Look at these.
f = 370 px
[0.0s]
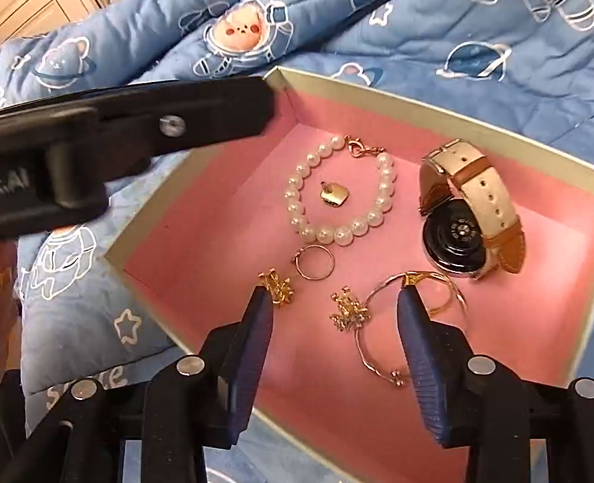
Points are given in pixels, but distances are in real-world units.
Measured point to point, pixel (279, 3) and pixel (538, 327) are 266 mm apart.
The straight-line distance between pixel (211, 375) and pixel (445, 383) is 52 mm.
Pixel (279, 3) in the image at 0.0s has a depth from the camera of 232 mm.
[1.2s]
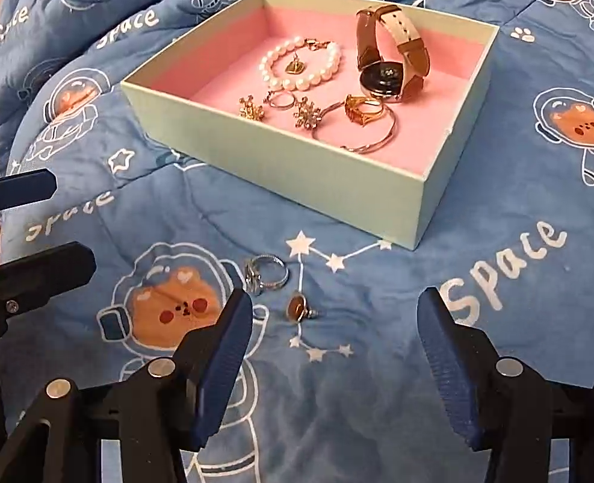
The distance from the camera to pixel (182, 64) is 240 mm.
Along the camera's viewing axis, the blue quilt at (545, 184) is 165 mm out.
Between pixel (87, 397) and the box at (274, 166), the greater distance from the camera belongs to the box at (274, 166).
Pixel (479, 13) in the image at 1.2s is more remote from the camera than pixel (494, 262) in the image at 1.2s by 107 mm.
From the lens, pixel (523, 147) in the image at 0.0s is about 136 mm away.
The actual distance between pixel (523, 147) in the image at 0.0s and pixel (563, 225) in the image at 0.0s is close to 54 mm.
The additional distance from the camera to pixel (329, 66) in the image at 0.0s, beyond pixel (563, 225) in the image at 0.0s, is 100 mm.
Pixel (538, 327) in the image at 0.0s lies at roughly 140 mm from the camera.
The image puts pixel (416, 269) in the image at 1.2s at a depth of 159 mm.
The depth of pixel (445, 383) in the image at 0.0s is 72 mm.
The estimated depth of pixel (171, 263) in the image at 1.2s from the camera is 184 mm.
